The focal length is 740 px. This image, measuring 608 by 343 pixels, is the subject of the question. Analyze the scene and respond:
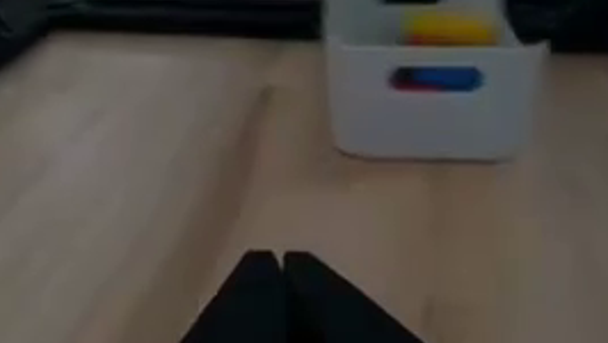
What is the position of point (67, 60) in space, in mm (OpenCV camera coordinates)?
(-225, -105, 679)

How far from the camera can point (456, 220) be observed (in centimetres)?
44.6

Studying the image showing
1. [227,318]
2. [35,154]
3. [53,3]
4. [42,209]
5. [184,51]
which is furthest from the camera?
[53,3]

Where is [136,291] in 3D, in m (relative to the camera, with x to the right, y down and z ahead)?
(-0.090, 0.063, 0.385)

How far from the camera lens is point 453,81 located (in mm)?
478

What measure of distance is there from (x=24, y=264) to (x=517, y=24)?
1.549 ft

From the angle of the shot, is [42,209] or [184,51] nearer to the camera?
[42,209]

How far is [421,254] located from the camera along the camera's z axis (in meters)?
0.416

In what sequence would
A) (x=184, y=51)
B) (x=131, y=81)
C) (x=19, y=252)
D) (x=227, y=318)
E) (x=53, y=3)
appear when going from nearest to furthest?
(x=227, y=318), (x=19, y=252), (x=131, y=81), (x=184, y=51), (x=53, y=3)

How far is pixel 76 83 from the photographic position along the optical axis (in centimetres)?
62.9

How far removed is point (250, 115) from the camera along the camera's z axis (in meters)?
0.572

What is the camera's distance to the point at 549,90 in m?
0.609

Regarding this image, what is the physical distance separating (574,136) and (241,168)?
9.30 inches

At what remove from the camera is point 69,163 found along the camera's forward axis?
1.656 ft

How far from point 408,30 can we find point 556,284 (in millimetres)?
279

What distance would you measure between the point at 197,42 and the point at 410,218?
0.348 metres

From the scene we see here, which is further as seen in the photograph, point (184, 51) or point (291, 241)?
point (184, 51)

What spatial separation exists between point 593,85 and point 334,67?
0.834 ft

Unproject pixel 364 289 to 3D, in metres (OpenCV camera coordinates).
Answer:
(0.030, 0.061, 0.391)

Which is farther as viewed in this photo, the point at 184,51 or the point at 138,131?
the point at 184,51

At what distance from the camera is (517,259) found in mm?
416

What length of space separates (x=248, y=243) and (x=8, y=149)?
21.6 centimetres

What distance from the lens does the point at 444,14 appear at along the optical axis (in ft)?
2.004
